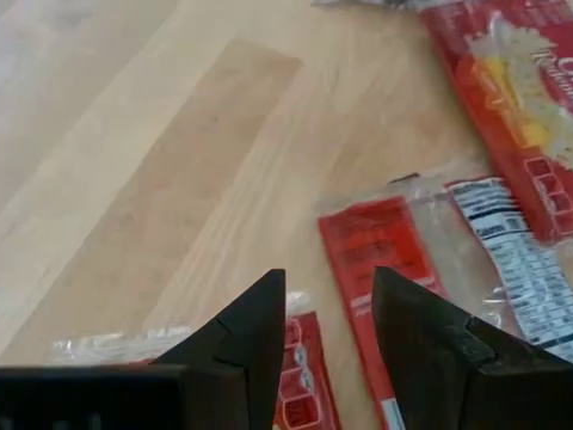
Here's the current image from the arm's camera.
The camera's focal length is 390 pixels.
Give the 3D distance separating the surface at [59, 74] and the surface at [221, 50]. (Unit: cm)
Looks like 9.6 cm.
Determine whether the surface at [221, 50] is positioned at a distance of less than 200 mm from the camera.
No
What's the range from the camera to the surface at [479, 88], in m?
Close to 0.216 m.
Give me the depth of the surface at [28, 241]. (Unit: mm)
That's 184 mm.
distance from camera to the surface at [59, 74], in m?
0.228 m, roughly.
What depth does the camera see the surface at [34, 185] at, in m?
Somewhere near 0.197 m.
